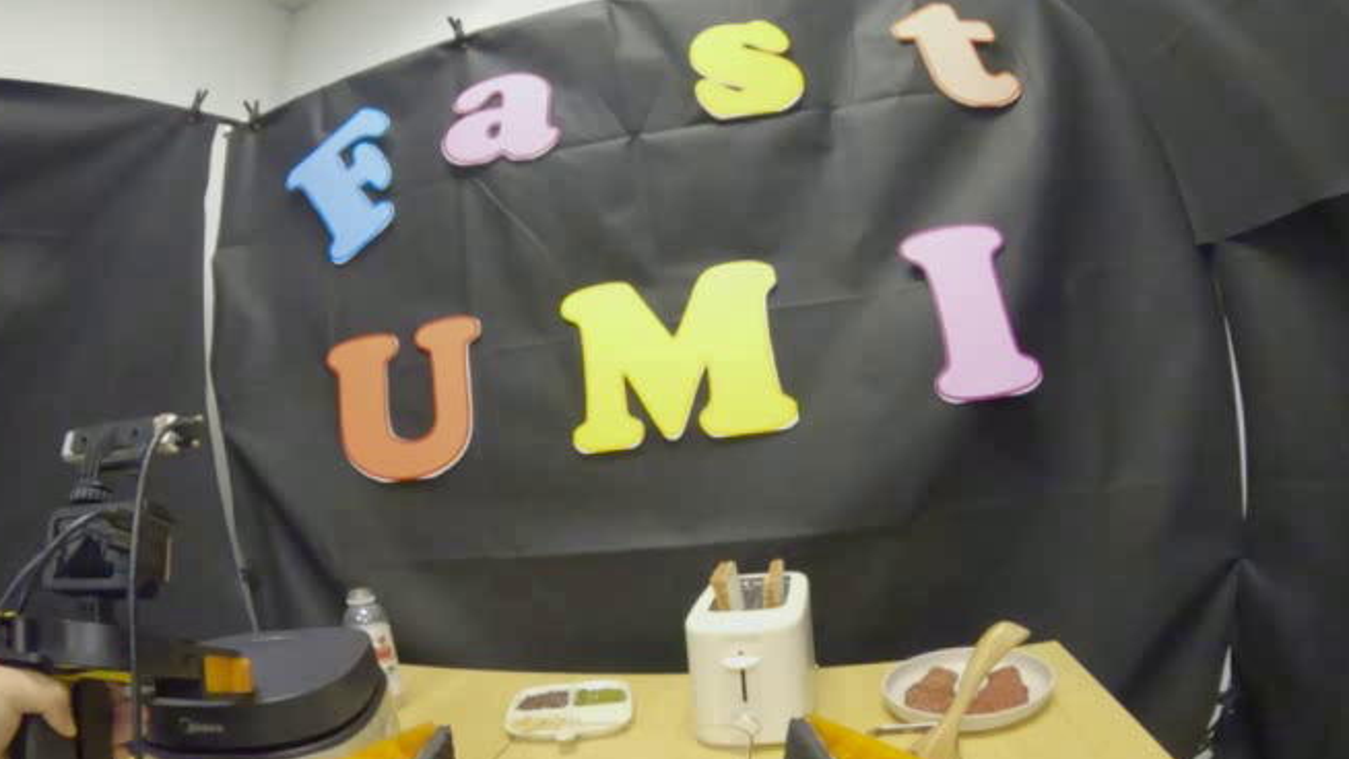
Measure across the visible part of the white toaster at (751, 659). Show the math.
True size ≈ 12.7 cm
Endpoints: (689, 664), (813, 655)
Size in the image = √((813 - 689)² + (664 - 655)²) = 124 px
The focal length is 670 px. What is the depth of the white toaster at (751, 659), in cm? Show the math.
Depth = focal length × true size / size in the image = 670 × 12.7 / 124 = 68.6 cm
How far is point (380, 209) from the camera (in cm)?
115.4
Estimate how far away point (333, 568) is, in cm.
116.8
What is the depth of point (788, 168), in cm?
96.9
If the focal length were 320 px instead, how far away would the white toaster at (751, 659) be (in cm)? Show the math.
Depth = focal length × true size / size in the image = 320 × 12.7 / 124 = 32.8 cm
